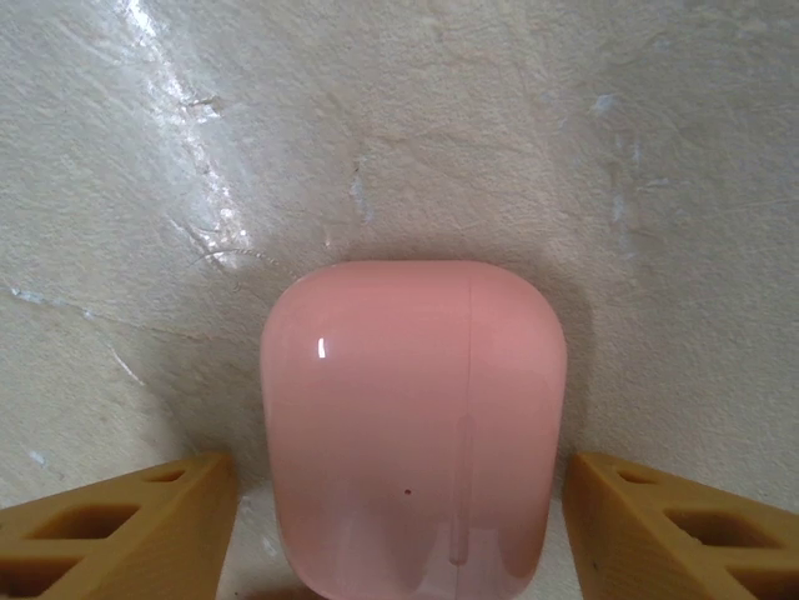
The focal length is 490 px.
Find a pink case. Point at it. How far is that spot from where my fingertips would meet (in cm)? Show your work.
Where the fingertips would meet: at (400, 474), depth ≈ 9.4 cm
Pink case: at (415, 375), depth ≈ 6.7 cm
Ahead = object depth - fingertip depth = 6.7 - 9.4 = -2.7 cm
Right of the fingertips ≈ 0.2 cm
Down from the fingertips ≈ -2.3 cm
Total distance = sqrt(ahead^2 + right^2 + down^2) = sqrt((-2.7)^2 + 0.2^2 + (-2.3)^2) = 3.6 cm
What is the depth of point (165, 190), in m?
0.08
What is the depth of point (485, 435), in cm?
6.9
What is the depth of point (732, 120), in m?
0.07
